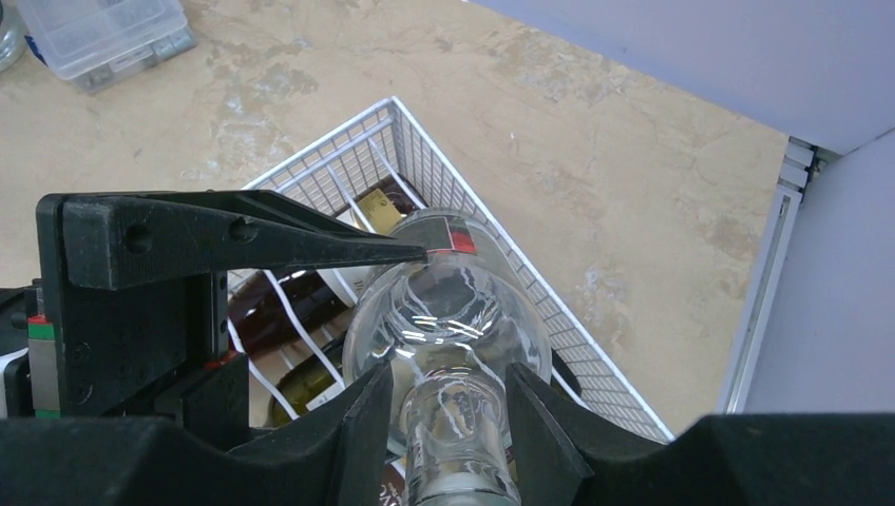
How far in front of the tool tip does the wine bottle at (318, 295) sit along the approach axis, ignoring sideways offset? 17.1 cm
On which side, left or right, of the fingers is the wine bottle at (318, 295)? Left
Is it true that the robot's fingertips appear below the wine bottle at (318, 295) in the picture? Yes
